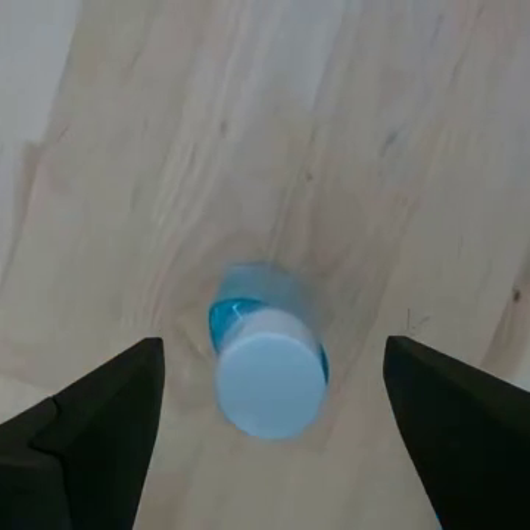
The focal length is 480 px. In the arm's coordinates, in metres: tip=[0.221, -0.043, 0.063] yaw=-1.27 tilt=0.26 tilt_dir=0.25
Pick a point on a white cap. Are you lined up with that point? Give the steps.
White cap: at (271, 383)
Where the gripper would land: (271, 352)
Offset right in the picture: about -0.001 m
Offset up in the picture: about -0.003 m
Picture right, in the arm's axes = (cos(yaw), sin(yaw)) = (cos(-1.27), sin(-1.27)) = (0.296, -0.955)
Picture up, in the arm's axes = (-sin(yaw), cos(yaw)) = (0.955, 0.296)
Move = offset right * picture right + offset up * picture up = -0.001 * (0.296, -0.955) + (-0.003) * (0.955, 0.296) = (-0.003, 0.000) m
Goal = tip + move = (0.221, -0.043) + (-0.003, 0.000) = (0.218, -0.043) m
Length of the move = sqrt((-0.003)^2 + 0.000^2) = 0.003 m
Lined up (within 0.02 m)? 0.003 < 0.02, so yes
